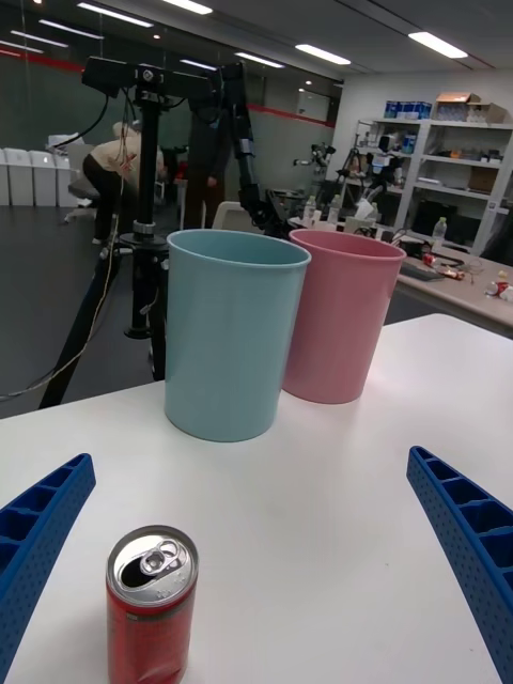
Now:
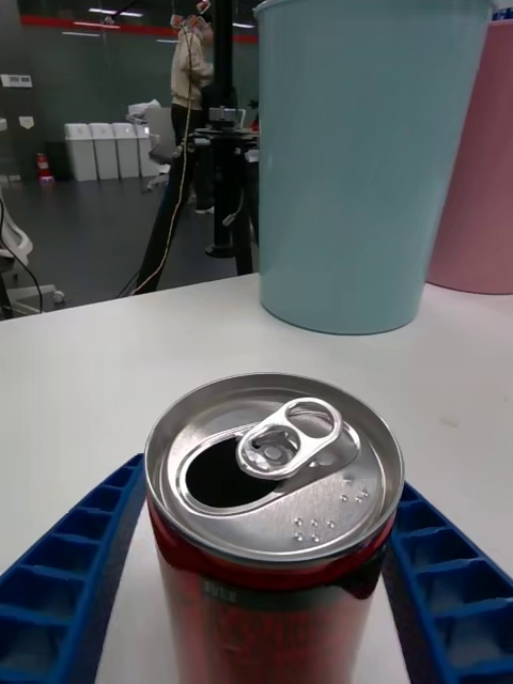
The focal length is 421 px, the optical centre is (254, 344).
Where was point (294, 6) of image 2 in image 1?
[188, 260]
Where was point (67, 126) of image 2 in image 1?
out of view
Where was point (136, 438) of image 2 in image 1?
[77, 531]
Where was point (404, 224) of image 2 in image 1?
[258, 377]
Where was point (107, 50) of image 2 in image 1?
[28, 79]
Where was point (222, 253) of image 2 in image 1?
[139, 335]
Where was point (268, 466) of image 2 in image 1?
[151, 571]
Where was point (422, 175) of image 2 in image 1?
[267, 351]
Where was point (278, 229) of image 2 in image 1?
[177, 372]
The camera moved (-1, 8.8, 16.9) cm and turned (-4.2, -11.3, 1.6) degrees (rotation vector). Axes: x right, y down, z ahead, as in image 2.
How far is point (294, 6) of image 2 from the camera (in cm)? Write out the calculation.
In image 1: (188, 260)
Lens distortion: small
Without the rotation = (188, 260) rotated by (4.2, 11.3, -1.6) degrees = (268, 229)
Disparity in y = 229 - 6 = 223 px
Pixels from centre = 229 - 344 = -115 px
Depth = (focal length · move down - pixels from centre · move ahead) / disparity = (421 · 8.8 - (-115) · 16.9) / 223 = (3704.8 - (-1943.5)) / 223 = 5648.3 / 223 = 25.3 cm
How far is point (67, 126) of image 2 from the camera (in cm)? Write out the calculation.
In image 1: out of view, so can't triangulate
Depth by eye ≈ 550.9 cm
